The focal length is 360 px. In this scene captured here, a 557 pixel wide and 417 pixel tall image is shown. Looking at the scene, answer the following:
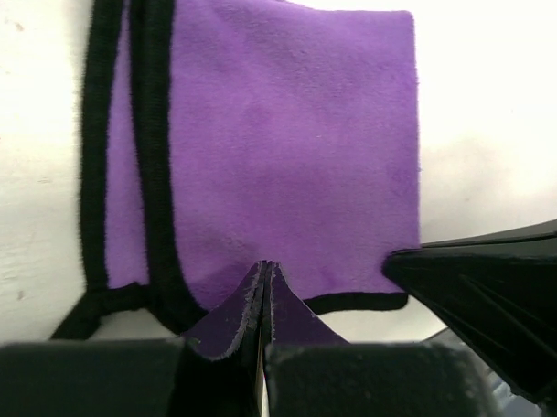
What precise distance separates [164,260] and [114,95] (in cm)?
6.7

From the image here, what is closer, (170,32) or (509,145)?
(170,32)

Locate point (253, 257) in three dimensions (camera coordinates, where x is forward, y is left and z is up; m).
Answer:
(0.166, 0.011, -0.023)

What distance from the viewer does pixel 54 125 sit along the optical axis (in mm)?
133

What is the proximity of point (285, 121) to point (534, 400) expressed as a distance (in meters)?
0.155

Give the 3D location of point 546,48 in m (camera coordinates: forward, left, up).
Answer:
(0.318, -0.247, 0.148)

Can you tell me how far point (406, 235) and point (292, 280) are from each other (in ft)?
0.215

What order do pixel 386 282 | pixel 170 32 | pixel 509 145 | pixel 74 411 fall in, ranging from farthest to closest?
pixel 509 145, pixel 386 282, pixel 170 32, pixel 74 411

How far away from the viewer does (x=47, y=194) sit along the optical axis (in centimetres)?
13.4

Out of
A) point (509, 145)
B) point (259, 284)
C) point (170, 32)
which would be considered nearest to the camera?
point (259, 284)

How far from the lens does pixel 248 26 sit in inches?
6.08

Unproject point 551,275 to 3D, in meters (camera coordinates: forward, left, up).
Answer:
(0.128, -0.102, -0.025)

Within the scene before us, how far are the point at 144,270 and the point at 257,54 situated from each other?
0.344 feet

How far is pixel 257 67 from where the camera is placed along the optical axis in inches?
6.29

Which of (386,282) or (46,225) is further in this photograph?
(386,282)

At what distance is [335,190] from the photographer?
0.180 meters

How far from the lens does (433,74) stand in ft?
0.787

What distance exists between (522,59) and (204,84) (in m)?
0.293

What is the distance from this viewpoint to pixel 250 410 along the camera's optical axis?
65mm

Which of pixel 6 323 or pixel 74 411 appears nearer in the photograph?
pixel 74 411

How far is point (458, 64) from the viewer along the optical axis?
9.98 inches

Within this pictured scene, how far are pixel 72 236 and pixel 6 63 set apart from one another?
0.210 ft

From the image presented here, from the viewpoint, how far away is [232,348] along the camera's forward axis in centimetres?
6.8
